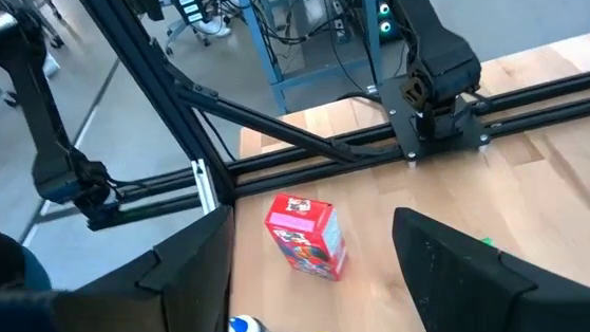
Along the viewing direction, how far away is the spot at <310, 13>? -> 246.2 cm
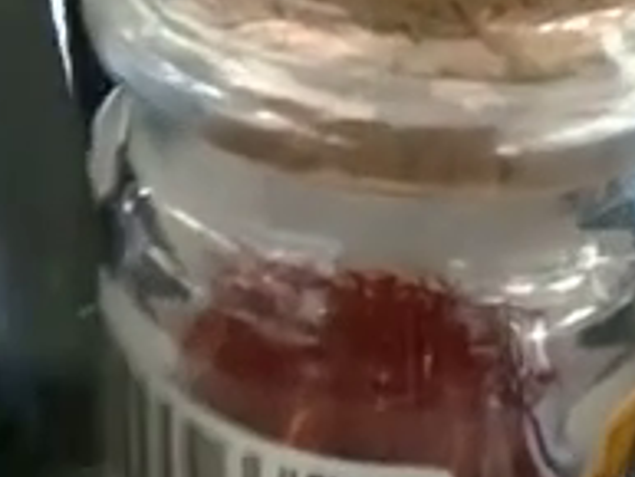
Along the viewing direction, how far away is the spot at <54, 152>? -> 7.1 cm
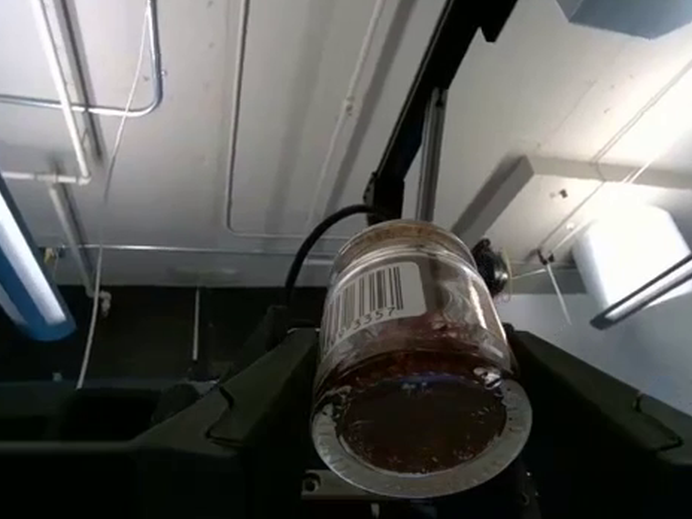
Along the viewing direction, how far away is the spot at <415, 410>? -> 8.5 cm
